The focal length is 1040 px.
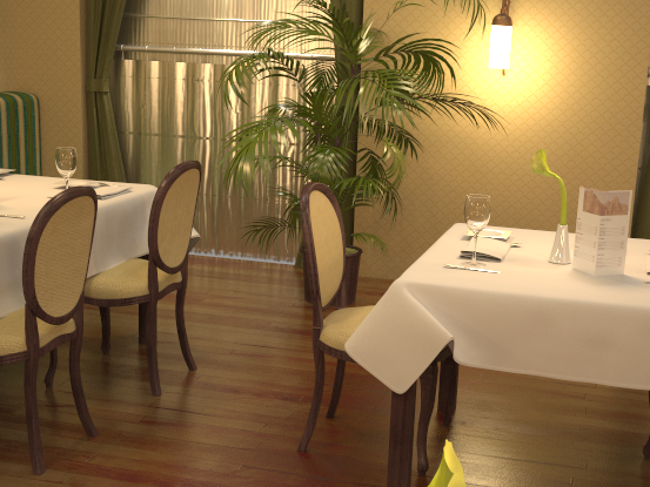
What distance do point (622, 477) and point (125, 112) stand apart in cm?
443

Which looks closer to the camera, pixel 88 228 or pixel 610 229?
pixel 610 229

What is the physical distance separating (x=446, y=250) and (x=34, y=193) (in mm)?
1915

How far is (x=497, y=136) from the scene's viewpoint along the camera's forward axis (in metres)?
6.12

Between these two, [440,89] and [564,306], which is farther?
[440,89]

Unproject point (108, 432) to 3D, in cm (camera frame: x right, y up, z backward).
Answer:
(-80, -70, -387)

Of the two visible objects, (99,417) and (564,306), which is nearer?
(564,306)

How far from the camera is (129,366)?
4.62 meters

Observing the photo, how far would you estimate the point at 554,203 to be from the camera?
6.10 metres

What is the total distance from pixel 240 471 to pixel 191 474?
0.17 meters

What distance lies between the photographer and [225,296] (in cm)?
591

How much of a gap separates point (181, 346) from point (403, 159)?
2.28m

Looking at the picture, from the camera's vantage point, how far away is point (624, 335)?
2982mm

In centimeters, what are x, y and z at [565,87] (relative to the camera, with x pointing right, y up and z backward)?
(137, 89, -596)

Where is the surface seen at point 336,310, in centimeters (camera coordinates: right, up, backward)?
(4, -25, -387)

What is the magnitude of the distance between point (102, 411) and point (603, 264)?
2003 mm

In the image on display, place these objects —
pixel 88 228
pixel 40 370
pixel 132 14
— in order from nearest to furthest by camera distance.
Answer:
pixel 88 228, pixel 40 370, pixel 132 14

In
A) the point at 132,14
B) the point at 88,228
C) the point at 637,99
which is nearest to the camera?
the point at 88,228

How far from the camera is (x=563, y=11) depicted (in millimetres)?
5893

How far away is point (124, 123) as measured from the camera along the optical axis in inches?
275

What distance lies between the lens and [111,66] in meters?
6.82

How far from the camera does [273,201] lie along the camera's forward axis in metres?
6.78

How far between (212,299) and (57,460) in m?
2.28
